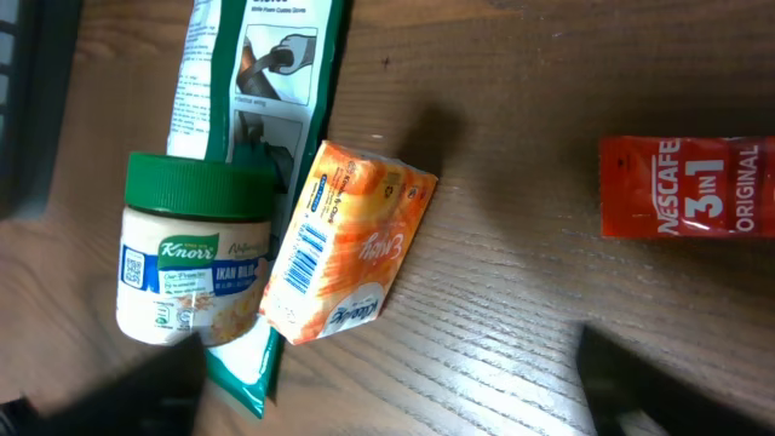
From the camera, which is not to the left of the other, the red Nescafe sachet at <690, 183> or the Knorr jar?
The red Nescafe sachet
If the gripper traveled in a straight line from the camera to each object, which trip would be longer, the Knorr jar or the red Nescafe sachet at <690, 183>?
The Knorr jar
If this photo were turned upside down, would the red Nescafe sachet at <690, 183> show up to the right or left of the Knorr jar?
Left
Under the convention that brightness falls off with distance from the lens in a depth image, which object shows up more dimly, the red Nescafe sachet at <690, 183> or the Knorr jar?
The Knorr jar
